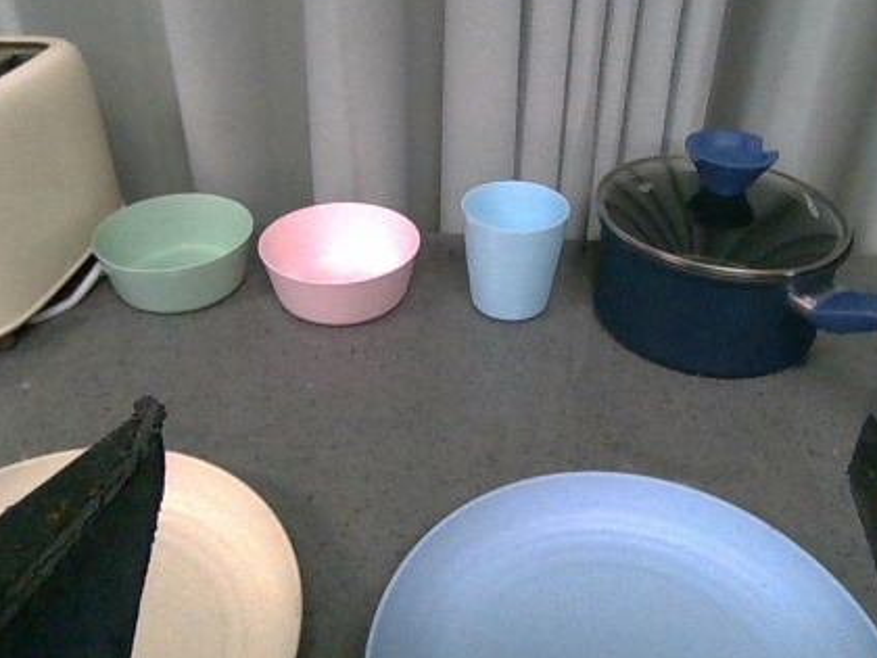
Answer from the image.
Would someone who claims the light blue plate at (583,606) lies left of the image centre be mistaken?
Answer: yes
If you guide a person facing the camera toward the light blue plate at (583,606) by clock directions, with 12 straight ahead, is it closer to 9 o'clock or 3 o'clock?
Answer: 9 o'clock
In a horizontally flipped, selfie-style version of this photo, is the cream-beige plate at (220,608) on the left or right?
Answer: right
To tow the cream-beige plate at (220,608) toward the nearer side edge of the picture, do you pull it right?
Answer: no
